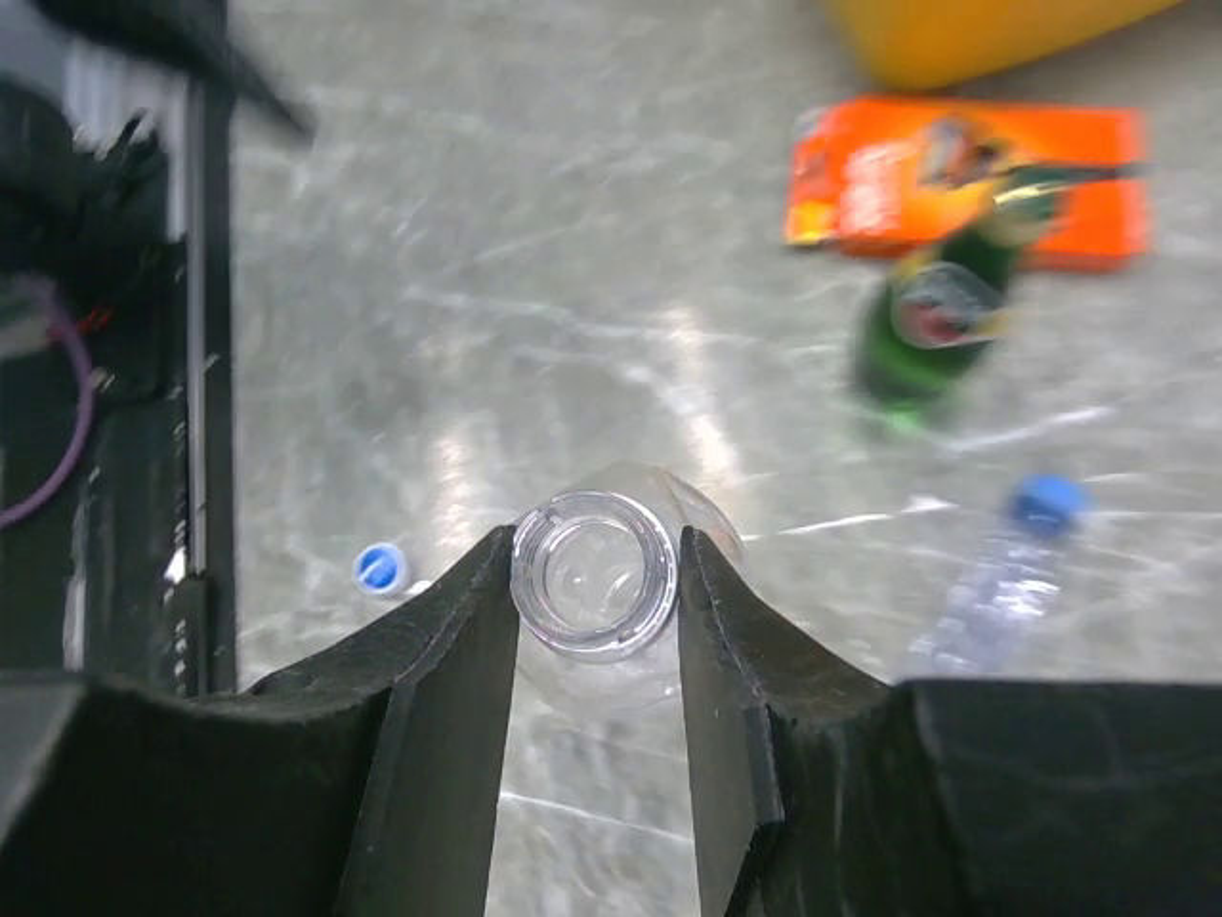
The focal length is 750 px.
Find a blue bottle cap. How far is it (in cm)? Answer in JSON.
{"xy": [379, 572], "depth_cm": 44.2}
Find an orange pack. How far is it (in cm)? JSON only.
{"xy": [892, 172], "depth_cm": 47.0}
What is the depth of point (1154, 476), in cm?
43.4
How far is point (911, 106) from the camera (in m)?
0.479
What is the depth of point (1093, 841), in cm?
3.0
